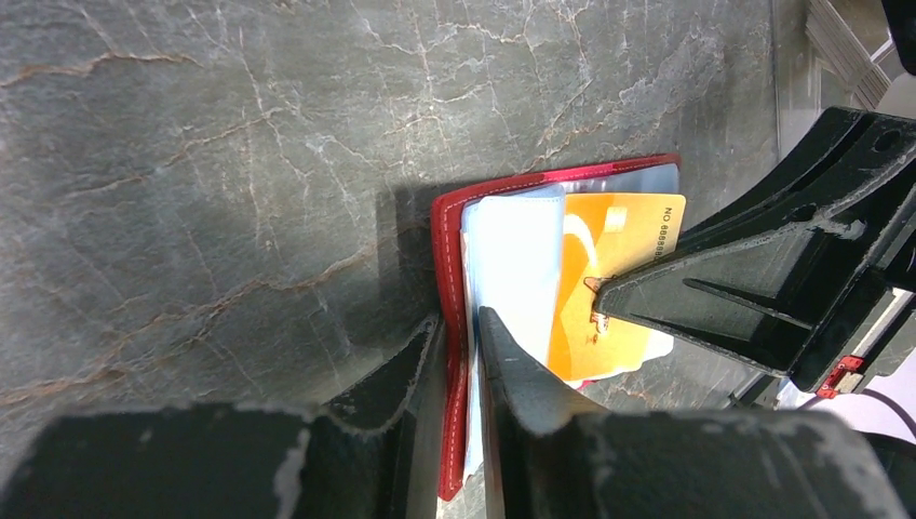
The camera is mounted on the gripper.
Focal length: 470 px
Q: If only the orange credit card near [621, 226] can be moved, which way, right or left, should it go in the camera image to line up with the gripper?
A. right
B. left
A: B
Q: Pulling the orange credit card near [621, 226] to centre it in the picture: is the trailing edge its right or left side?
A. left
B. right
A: B
